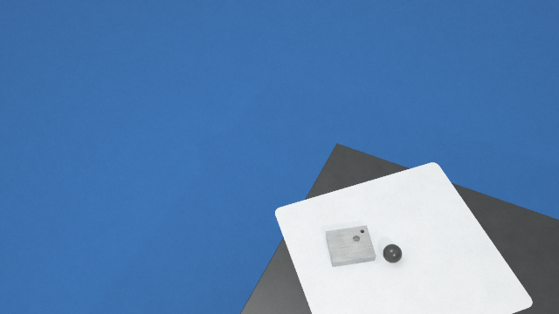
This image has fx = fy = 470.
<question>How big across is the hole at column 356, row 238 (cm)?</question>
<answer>1.7 centimeters.</answer>
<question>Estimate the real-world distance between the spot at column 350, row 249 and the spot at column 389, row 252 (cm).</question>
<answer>8.8 centimeters.</answer>
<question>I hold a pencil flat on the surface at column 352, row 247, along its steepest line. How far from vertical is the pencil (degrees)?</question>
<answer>90°.</answer>
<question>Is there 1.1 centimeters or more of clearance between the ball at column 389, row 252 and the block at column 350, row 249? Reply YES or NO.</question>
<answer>YES.</answer>
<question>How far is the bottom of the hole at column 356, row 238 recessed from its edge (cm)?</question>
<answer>1.2 centimeters.</answer>
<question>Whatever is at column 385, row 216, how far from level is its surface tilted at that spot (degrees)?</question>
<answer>0°.</answer>
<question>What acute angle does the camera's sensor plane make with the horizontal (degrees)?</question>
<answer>39°.</answer>
